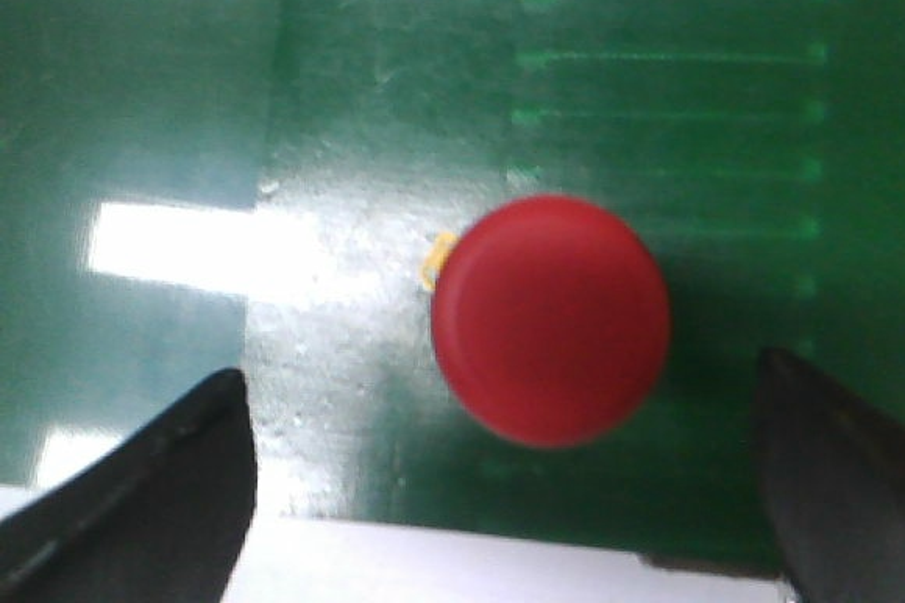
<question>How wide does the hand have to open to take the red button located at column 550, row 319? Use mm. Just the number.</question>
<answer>43</answer>
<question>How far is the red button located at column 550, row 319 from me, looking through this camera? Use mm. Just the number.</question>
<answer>135</answer>
